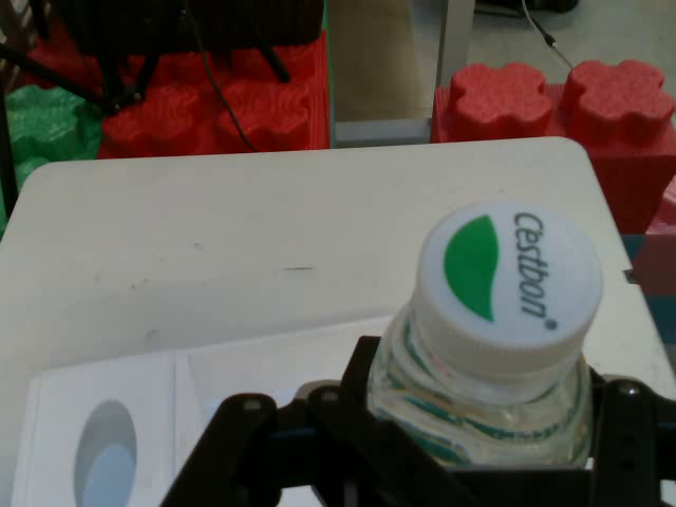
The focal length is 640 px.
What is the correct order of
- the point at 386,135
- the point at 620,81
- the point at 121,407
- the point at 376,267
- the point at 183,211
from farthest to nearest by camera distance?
the point at 386,135 → the point at 620,81 → the point at 183,211 → the point at 376,267 → the point at 121,407

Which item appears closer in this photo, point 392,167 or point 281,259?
point 281,259

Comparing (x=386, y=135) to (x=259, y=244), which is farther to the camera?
(x=386, y=135)

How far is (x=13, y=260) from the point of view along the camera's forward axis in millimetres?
619

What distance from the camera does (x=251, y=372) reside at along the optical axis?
48.2 cm

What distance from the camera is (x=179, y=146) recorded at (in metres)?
0.832

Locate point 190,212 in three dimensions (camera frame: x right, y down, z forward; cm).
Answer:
(-15.0, -4.1, 64.8)

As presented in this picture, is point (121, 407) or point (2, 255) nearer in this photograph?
point (121, 407)

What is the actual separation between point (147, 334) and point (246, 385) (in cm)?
11.9

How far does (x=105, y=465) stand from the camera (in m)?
0.478

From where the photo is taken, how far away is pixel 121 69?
0.894 meters

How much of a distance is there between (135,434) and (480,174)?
420 mm

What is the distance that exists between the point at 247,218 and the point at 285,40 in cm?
37.1

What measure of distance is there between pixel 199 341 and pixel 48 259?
186 millimetres

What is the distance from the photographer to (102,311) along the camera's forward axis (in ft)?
1.889

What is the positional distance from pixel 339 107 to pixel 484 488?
1607 mm

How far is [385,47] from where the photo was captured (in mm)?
1823

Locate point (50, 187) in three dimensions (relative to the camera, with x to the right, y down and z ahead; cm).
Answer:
(-30.5, -6.9, 68.1)

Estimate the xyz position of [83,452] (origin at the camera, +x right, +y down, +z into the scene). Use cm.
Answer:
(-17.3, 13.6, 43.8)

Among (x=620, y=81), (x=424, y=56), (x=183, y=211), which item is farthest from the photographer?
(x=424, y=56)

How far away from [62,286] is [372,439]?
0.548m

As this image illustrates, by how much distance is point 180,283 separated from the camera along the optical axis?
0.592 metres

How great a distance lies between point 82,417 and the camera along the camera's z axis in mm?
430
